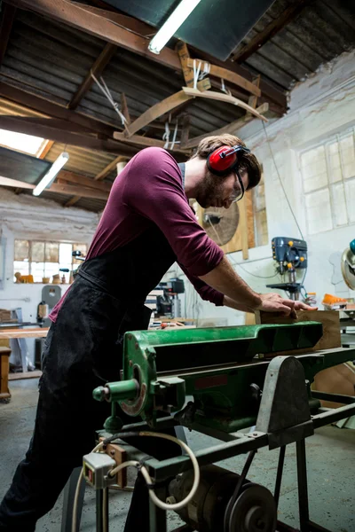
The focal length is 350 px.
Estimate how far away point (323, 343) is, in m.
1.185
